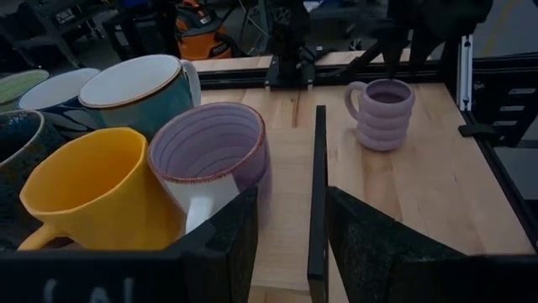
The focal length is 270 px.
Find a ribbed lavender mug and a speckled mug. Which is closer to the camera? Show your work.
Ribbed lavender mug: pixel (382, 116), depth ≈ 46.4 cm
Speckled mug: pixel (19, 156), depth ≈ 19.7 cm
Compare the depths: 19.7 < 46.4
Closer to the camera: speckled mug
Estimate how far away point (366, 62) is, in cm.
69.3
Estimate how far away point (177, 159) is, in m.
0.22
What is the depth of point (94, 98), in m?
0.23
